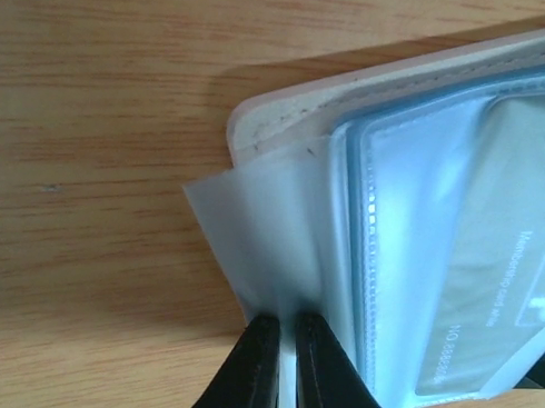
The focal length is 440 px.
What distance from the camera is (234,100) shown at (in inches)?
2.43

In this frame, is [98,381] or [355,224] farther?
[98,381]

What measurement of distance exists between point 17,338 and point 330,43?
76mm

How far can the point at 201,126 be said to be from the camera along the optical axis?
63 mm

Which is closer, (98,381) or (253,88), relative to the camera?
(253,88)

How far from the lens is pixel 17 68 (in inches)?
2.08

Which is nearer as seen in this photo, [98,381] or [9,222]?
[9,222]

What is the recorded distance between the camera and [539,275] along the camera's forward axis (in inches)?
3.41

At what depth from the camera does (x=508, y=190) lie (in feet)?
0.246

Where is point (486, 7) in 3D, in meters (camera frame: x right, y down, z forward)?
(0.031, -0.029, 0.061)

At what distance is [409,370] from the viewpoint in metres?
0.101

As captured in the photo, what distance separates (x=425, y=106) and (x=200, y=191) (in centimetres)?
3.7

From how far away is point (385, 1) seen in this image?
0.057 metres

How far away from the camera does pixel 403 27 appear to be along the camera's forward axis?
60 millimetres

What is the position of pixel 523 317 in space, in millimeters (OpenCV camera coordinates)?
(55, 25, 94)

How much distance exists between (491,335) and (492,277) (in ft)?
0.064

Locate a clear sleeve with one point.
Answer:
(257, 234)

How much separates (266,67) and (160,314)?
5.3 centimetres
